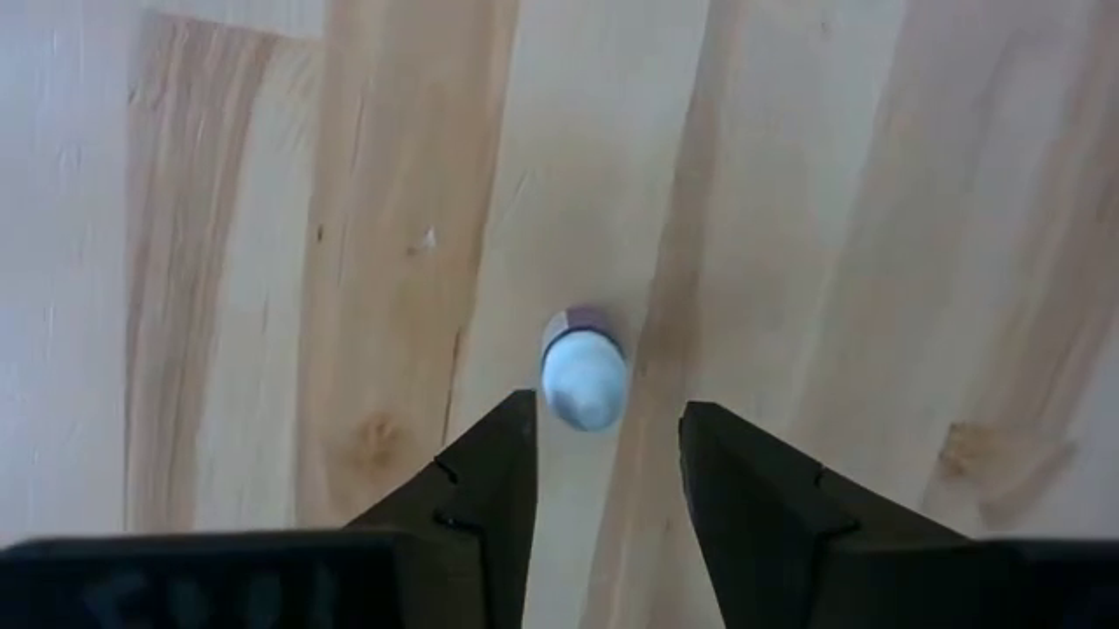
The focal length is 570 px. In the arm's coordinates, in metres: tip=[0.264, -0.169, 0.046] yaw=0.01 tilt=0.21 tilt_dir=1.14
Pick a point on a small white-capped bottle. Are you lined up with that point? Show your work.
Small white-capped bottle: at (581, 371)
Spot straight below the gripper: (609, 404)
Gap right in the image: about -0.006 m
Gap up in the image: about 0.007 m
Image right, in the arm's axes = (cos(yaw), sin(yaw)) = (cos(0.01), sin(0.01)) = (1.000, 0.010)
Image up, in the arm's axes = (-sin(yaw), cos(yaw)) = (-0.010, 1.000)
Move = gap right * image right + gap up * image up = -0.006 * (1.000, 0.010) + 0.007 * (-0.010, 1.000) = (-0.006, 0.007) m
Goal = tip + move = (0.264, -0.169) + (-0.006, 0.007) = (0.258, -0.162) m
Distance to move = sqrt((-0.006)^2 + 0.007^2) = 0.009 m
Lined up (within 0.02 m)? 0.009 < 0.02, so yes
